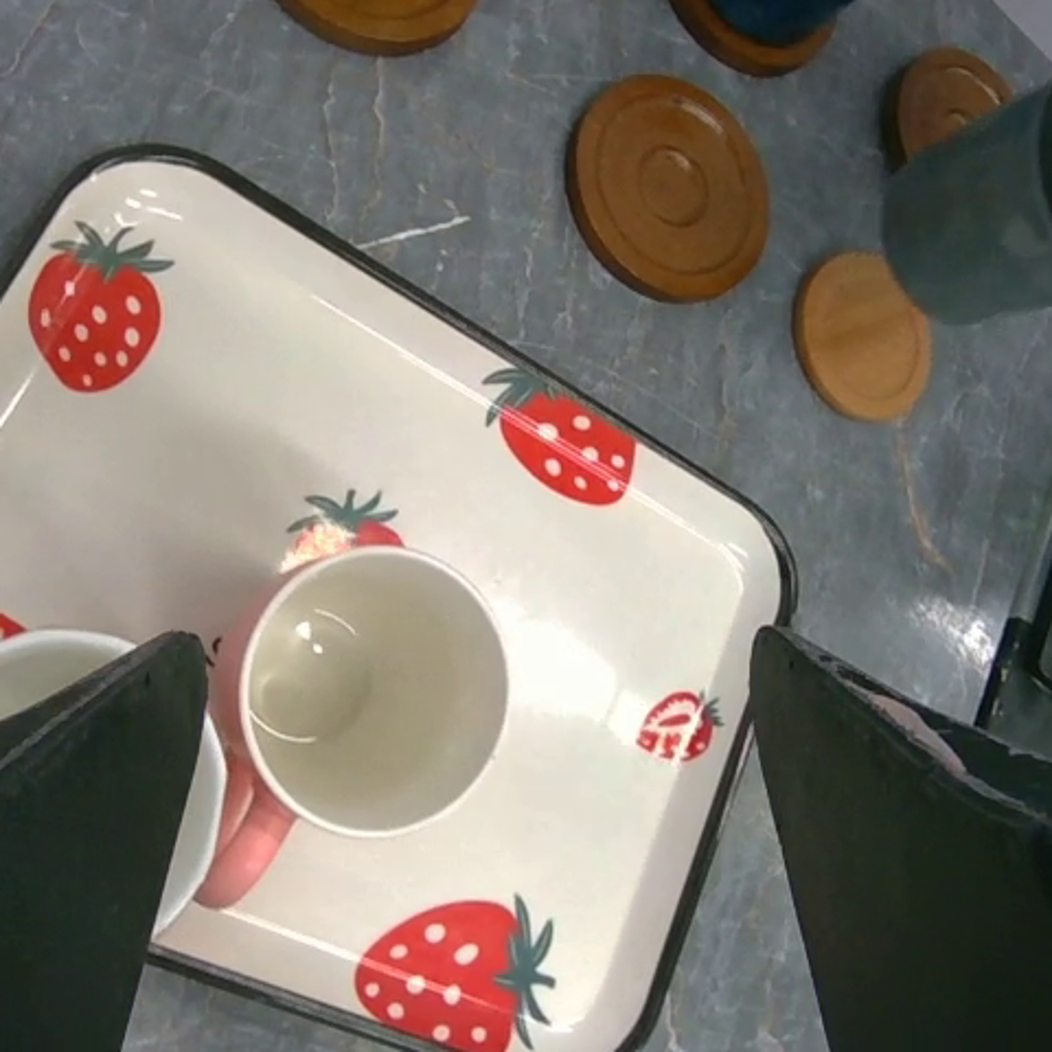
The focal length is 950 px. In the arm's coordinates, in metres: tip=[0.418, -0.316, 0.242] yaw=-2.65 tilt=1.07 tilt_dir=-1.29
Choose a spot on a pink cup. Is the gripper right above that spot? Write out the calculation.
Pink cup: at (384, 691)
Spot straight below the gripper: (264, 661)
Gap right in the picture ≈ 0.041 m
Gap up in the picture ≈ -0.012 m
Picture right, in the arm's axes = (cos(yaw), sin(yaw)) = (cos(-2.65), sin(-2.65)) = (-0.882, -0.472)
Picture up, in the arm's axes = (-sin(yaw), cos(yaw)) = (0.472, -0.882)
Move = gap right * picture right + gap up * picture up = 0.041 * (-0.882, -0.472) + (-0.012) * (0.472, -0.882) = (-0.042, -0.009) m
Goal = tip + move = (0.418, -0.316) + (-0.042, -0.009) = (0.376, -0.325) m
Length of the move = sqrt((-0.042)^2 + (-0.009)^2) = 0.043 m
Lined up (within 0.02 m)? 0.043 >= 0.02, so no
